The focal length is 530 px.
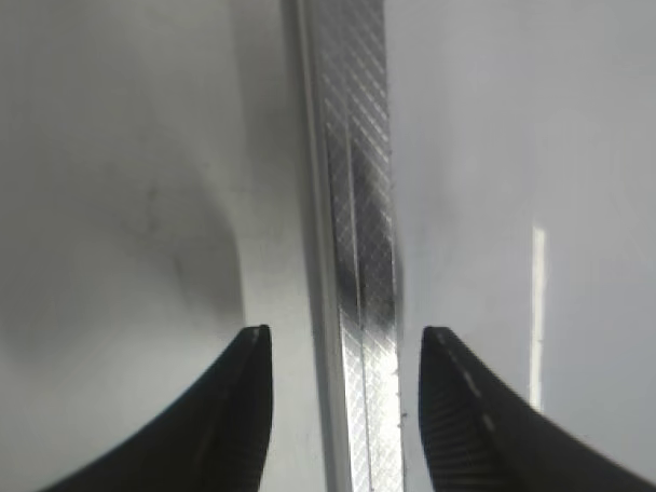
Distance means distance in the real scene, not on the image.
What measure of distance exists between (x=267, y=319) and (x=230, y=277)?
1.6cm

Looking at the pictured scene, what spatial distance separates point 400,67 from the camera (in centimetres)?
13.3

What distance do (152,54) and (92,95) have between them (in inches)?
0.64

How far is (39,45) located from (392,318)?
0.361 ft

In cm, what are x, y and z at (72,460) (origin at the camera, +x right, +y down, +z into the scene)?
(-6.7, 5.6, 14.3)

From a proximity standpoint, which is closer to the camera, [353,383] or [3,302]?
[3,302]

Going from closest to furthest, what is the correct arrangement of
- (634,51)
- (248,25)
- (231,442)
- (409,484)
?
(231,442)
(248,25)
(634,51)
(409,484)

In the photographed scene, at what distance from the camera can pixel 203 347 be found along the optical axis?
144mm

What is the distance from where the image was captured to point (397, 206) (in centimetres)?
14.3

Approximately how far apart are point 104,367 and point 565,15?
15.2 centimetres

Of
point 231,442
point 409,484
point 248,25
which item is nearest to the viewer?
point 231,442

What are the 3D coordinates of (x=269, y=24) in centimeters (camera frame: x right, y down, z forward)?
(-1.4, -5.2, 12.4)

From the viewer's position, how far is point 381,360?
153mm

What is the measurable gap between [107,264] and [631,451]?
19.2 centimetres

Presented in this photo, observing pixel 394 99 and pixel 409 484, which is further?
pixel 409 484

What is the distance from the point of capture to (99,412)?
142 millimetres

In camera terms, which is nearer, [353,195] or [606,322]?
[353,195]

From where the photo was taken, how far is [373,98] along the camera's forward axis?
13.2 centimetres

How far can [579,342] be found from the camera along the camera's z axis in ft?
0.578

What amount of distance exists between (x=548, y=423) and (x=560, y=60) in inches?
4.09

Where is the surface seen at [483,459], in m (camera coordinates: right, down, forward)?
(0.022, 0.030, 0.077)

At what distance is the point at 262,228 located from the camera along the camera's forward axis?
0.456 feet

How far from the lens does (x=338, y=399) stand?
6.24 inches
